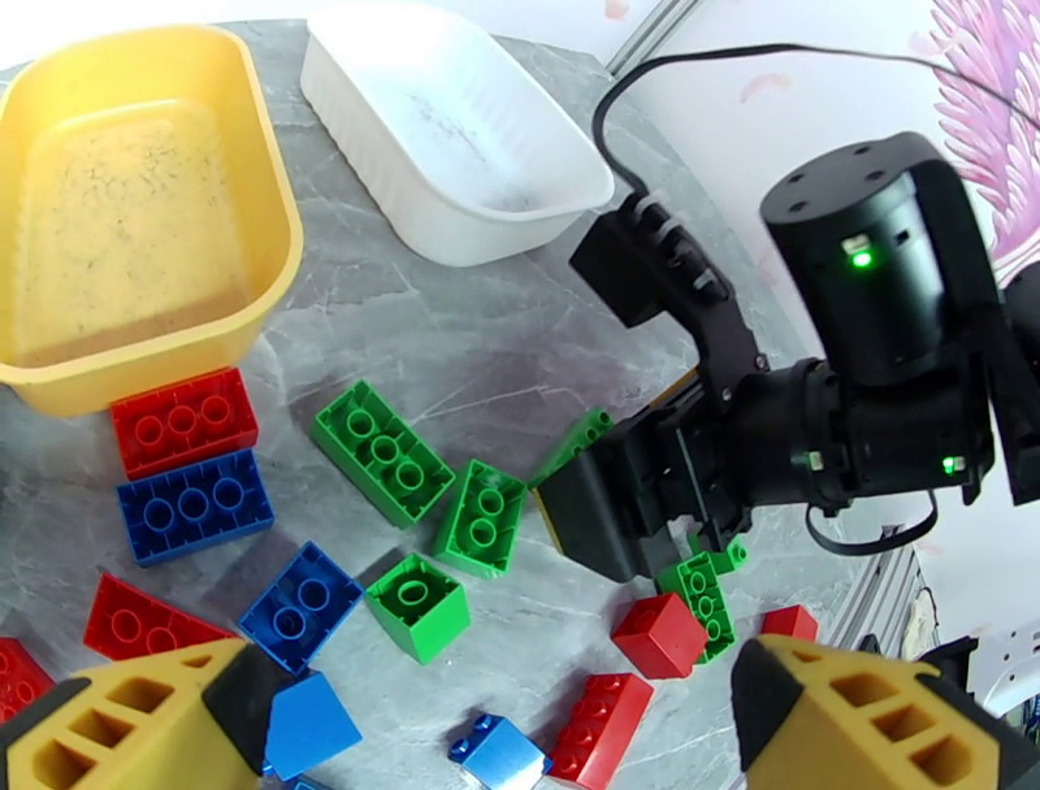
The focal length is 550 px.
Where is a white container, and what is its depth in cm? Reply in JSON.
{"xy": [467, 155], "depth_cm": 38.6}
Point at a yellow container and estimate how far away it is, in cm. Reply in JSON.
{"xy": [154, 234], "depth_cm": 23.7}
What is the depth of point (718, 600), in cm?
30.1
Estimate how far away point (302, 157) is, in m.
0.312
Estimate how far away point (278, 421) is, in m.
0.242
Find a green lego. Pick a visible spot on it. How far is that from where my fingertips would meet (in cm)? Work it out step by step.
Where the fingertips would meet: pixel (518, 674), depth ~ 9.0 cm
Green lego: pixel (359, 432), depth ~ 24.7 cm
Forward = object depth - fingertip depth = 24.7 - 9.0 = 15.7 cm
Right of the fingertips ~ -7.0 cm
Down from the fingertips ~ -3.7 cm
Straight-line distance = sqrt(forward**2 + right**2 + down**2) = sqrt(15.7**2 + (-7.0)**2 + (-3.7)**2) = 17.6 cm
